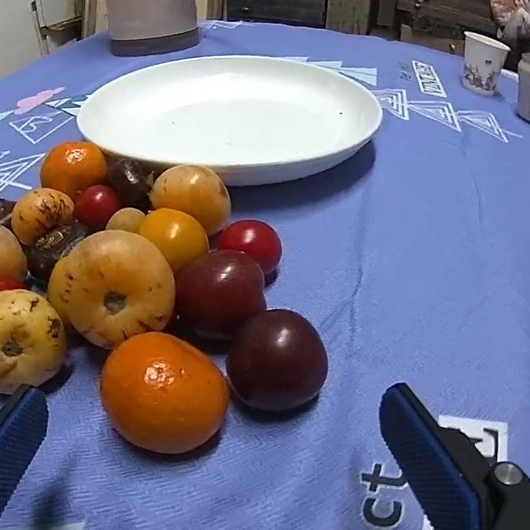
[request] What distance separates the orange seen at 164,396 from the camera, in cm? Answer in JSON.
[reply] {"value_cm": 12.6}
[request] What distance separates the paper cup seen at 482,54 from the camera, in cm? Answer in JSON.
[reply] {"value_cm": 41.2}
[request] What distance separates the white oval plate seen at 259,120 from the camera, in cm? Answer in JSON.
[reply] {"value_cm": 34.5}
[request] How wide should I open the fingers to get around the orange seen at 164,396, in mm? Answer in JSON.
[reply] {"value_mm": 46}
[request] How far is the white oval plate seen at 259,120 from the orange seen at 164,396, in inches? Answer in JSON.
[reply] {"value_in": 11.4}
